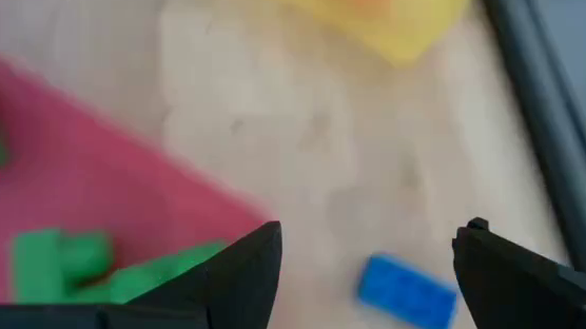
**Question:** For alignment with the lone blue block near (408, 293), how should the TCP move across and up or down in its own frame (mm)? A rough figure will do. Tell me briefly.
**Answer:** That's 39 millimeters right and 94 millimeters down.

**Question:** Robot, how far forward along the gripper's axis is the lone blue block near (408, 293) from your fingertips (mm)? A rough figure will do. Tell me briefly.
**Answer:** 84 millimeters forward.

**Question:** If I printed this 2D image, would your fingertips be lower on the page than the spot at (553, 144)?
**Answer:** Yes.

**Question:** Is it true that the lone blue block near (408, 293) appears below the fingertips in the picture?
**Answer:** Yes.

